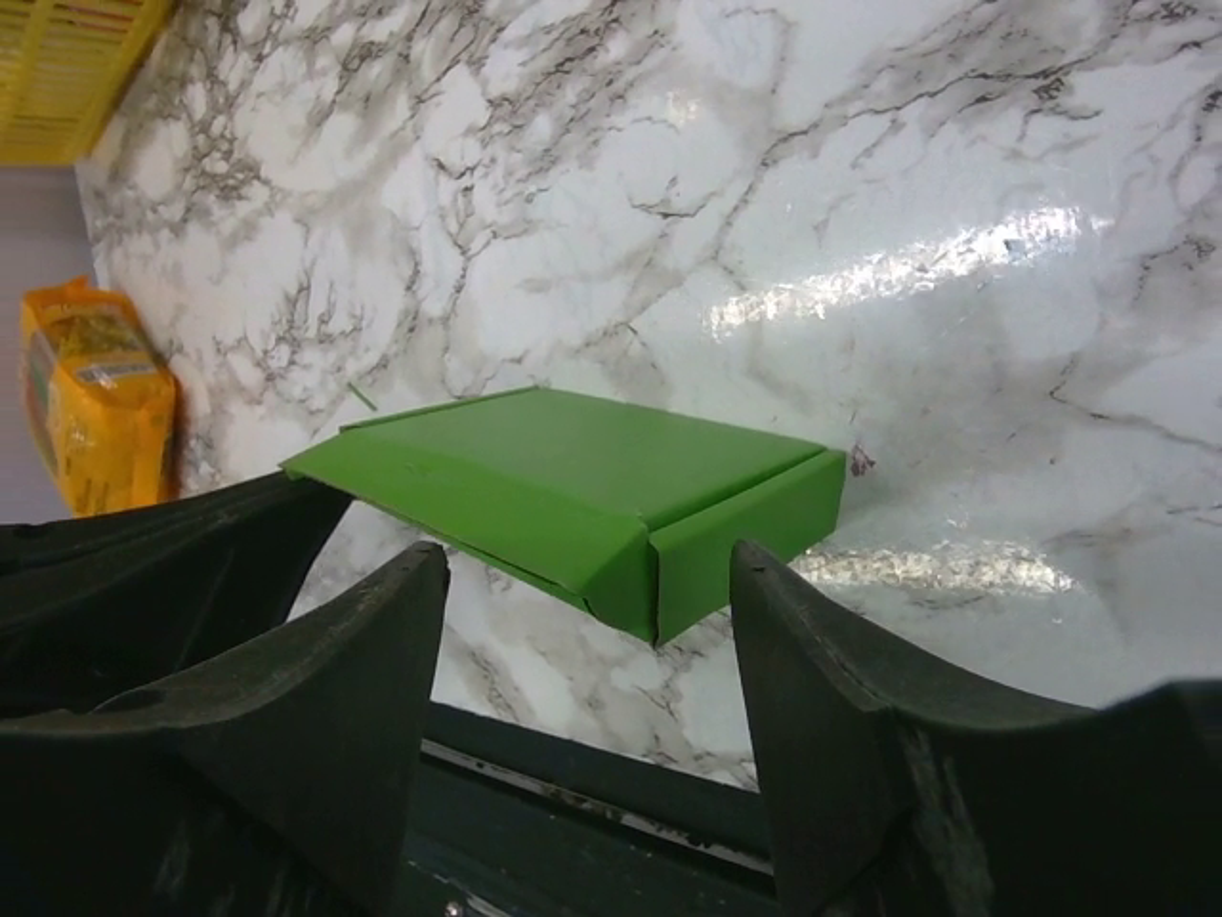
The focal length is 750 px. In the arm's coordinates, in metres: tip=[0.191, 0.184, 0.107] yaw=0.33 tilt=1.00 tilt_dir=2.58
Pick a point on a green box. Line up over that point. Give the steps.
Green box: at (613, 505)
Spot straight below the gripper: (585, 561)
Gap right in the image ≈ -0.007 m, ignoring height (the point only appears right of the landing spot because of the viewpoint)
Gap up in the image ≈ 0.008 m
Image right, in the arm's axes = (cos(yaw), sin(yaw)) = (cos(0.33), sin(0.33)) = (0.946, 0.324)
Image up, in the arm's axes = (-sin(yaw), cos(yaw)) = (-0.324, 0.946)
Move = gap right * image right + gap up * image up = -0.007 * (0.946, 0.324) + 0.008 * (-0.324, 0.946) = (-0.009, 0.005) m
New position = tip + move = (0.191, 0.184) + (-0.009, 0.005) = (0.182, 0.189) m
Distance to move = sqrt((-0.009)^2 + 0.005^2) = 0.010 m
Lined up before the move (within 0.02 m)? 0.010 < 0.02, so yes
